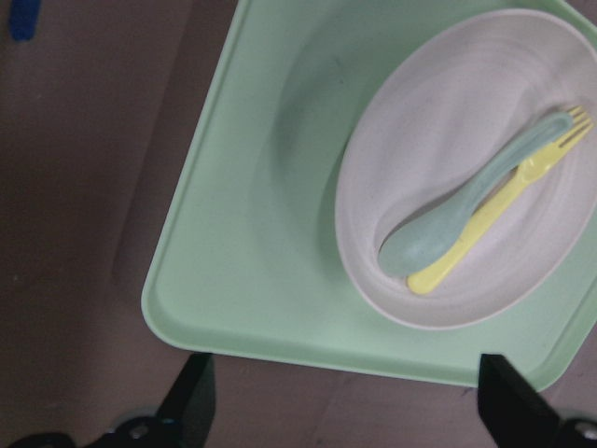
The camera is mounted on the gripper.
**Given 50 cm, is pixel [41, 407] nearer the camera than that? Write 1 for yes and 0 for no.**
1

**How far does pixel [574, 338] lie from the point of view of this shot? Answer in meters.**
0.411 m

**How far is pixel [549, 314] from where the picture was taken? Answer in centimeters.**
39.1 cm

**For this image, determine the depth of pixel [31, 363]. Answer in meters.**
0.252 m

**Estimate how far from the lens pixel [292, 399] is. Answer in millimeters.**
326 mm

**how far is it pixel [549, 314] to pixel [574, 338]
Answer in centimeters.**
4.9 cm

